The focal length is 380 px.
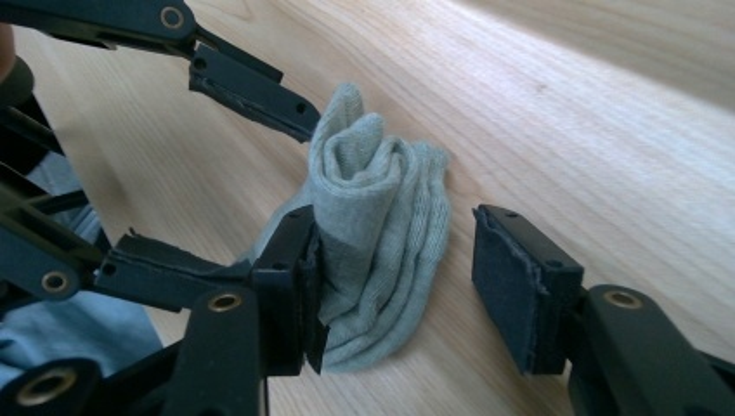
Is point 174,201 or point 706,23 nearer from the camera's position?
point 706,23

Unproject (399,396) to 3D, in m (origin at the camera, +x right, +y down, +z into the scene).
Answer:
(0.009, 0.054, 0.108)

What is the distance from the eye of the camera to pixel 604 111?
0.107m

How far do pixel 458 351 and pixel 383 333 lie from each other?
2.6 centimetres

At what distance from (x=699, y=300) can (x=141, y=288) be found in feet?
0.447

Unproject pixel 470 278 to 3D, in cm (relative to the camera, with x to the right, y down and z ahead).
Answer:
(2.9, 2.0, 10.5)

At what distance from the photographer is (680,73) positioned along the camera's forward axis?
10.2cm

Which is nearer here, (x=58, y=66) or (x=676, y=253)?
(x=676, y=253)

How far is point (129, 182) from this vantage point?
0.608ft

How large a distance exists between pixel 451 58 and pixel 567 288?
0.093 metres

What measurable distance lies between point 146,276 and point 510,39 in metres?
0.131

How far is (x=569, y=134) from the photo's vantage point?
0.357 feet

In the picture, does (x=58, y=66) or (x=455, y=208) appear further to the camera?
(x=58, y=66)

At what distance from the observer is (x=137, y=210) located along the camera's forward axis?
17.7cm

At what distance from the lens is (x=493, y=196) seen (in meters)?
0.113

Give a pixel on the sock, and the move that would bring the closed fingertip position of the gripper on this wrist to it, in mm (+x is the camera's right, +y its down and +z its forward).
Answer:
[382, 215], offset (-5, -5, -30)

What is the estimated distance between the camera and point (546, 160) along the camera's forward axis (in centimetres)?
11.0

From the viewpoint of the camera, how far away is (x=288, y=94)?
0.102 meters
